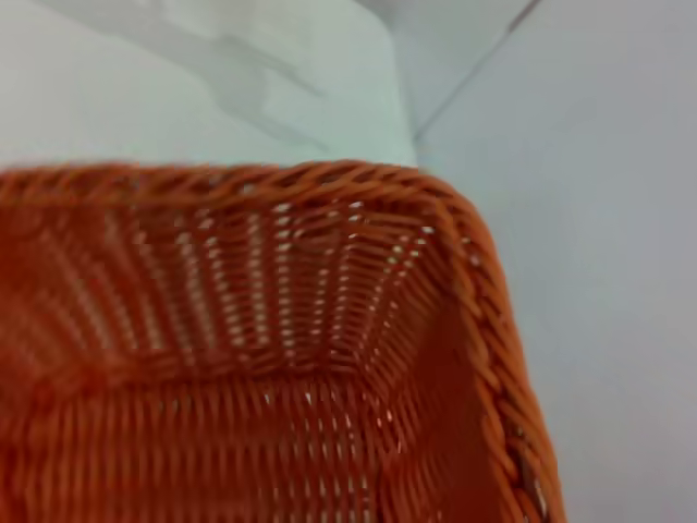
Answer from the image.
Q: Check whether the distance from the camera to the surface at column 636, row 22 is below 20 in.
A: yes
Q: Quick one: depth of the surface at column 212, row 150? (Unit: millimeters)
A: approximately 413 mm
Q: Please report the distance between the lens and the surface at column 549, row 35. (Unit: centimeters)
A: approximately 46.0 cm
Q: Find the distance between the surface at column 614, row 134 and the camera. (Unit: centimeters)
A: approximately 38.7 cm
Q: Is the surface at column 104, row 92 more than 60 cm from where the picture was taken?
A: no
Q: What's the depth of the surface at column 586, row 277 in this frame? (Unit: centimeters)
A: approximately 37.0 cm
